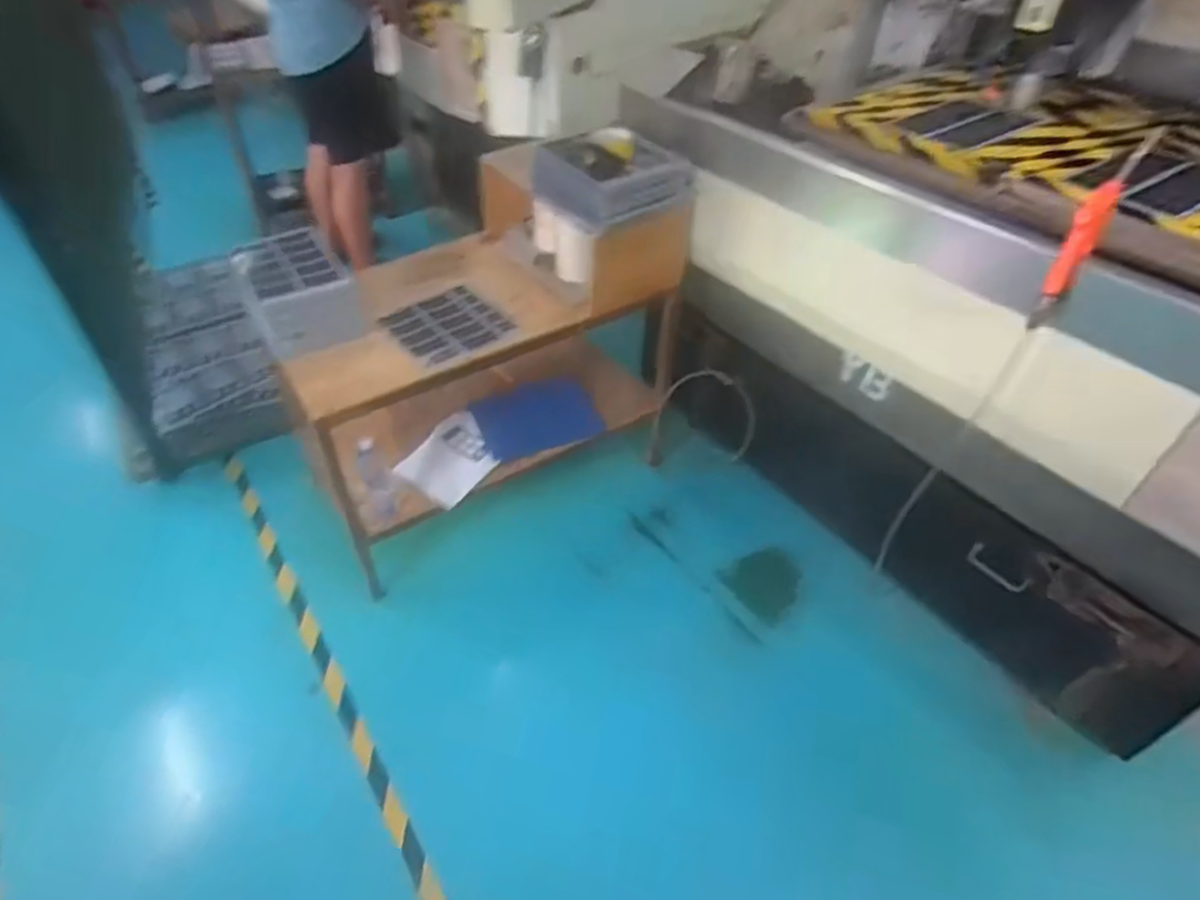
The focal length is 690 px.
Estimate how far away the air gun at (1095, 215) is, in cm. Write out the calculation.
Endpoints: (1148, 135), (1033, 330)
True size: about 29.1 cm
Size in pixels = sqrt((1148 - 1033)^2 + (330 - 135)^2) = 226 px
Depth = focal length * true size / size in pixels = 690 * 29.1 / 226 = 88.8 cm
